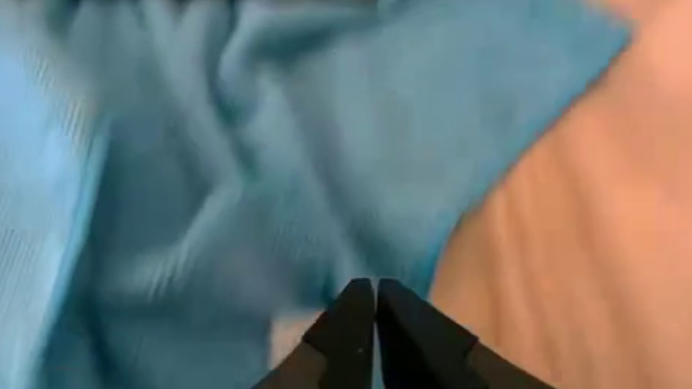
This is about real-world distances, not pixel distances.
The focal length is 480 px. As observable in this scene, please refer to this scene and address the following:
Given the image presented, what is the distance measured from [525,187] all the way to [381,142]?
57 mm

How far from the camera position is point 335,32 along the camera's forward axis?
18.7cm

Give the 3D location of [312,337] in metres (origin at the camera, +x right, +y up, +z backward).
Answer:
(-0.005, -0.023, -0.074)

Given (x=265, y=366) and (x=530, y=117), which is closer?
(x=265, y=366)

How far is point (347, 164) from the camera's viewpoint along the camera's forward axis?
161mm

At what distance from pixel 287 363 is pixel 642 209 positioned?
0.168 m

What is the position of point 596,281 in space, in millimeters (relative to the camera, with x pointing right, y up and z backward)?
(85, -30, -162)

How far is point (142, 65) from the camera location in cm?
16.8

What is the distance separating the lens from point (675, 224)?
0.589 feet

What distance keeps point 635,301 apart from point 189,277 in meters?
0.145

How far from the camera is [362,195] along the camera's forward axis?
0.156m

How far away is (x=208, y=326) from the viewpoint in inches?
5.01

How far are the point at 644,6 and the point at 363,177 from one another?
0.625 ft

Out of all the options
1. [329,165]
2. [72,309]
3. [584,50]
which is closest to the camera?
[72,309]

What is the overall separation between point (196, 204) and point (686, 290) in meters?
0.168

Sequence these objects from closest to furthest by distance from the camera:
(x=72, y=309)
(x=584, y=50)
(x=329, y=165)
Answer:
(x=72, y=309) → (x=329, y=165) → (x=584, y=50)

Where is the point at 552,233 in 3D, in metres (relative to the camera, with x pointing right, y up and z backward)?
(0.073, -0.014, -0.170)

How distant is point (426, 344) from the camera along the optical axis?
0.072m

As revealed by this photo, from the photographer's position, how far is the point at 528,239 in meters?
0.167

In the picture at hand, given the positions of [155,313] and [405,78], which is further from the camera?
[405,78]

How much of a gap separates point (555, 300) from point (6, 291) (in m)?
0.163

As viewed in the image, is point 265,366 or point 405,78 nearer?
point 265,366

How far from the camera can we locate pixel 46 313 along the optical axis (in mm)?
116
